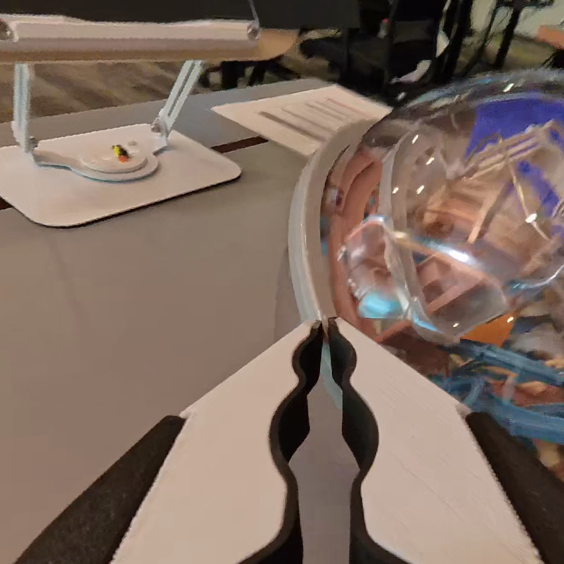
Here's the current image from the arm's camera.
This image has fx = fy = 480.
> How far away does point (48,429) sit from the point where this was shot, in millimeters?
Around 266 mm.
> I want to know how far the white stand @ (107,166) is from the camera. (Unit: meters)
The white stand @ (107,166) sits about 0.514 m away.
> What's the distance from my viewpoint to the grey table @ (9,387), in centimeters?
Its depth is about 28.9 cm.
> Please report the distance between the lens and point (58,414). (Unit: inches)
Looks like 10.8 in.
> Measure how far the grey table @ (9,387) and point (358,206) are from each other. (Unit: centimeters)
Approximately 23.4 cm.
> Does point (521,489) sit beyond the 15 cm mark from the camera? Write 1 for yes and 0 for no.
0
